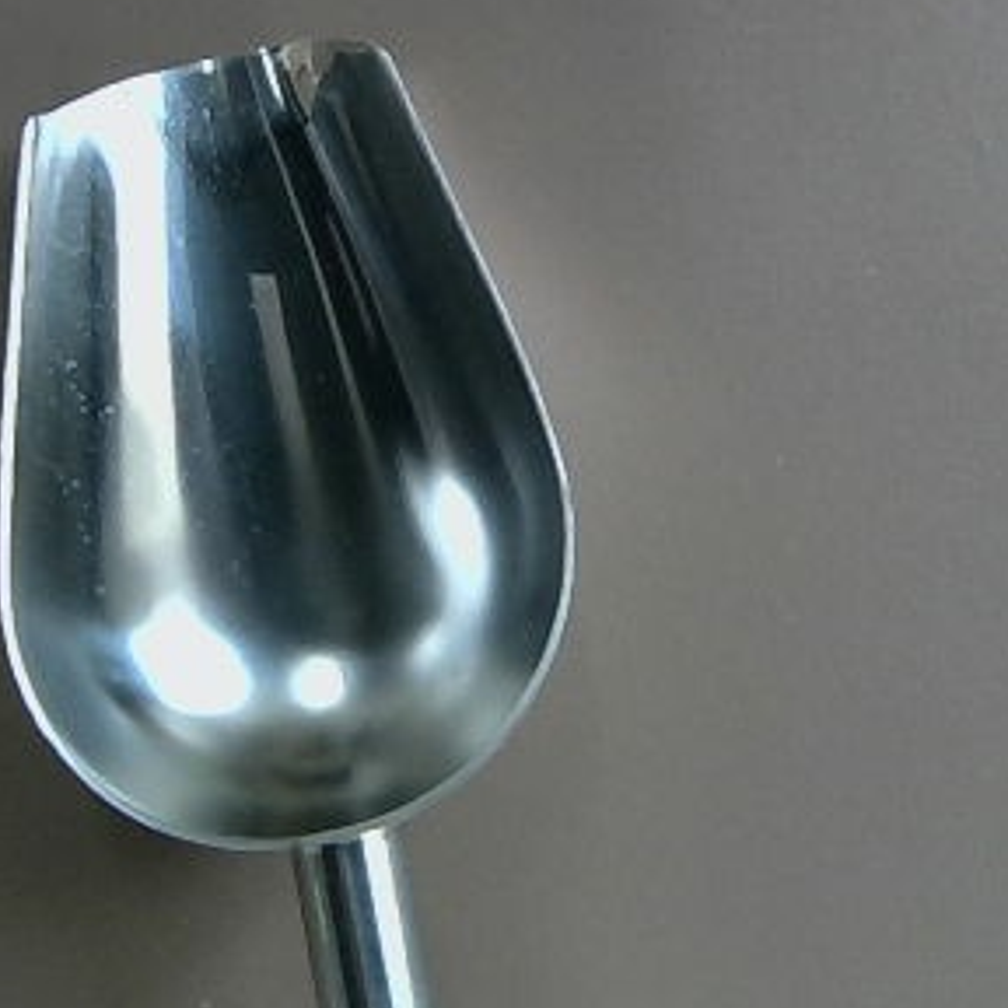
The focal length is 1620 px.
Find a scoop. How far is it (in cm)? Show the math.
Location: (285, 502)
Endpoints: (1, 595), (565, 595)
Size in the image = 565 - 1 = 564 px
True size ≈ 9.5 cm
Distance from the camera = focal length · true size / size in the image = 1620 · 9.5 / 564 = 27.3 cm
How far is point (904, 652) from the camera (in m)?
0.30
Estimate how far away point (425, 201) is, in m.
0.29
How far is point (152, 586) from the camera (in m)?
0.29
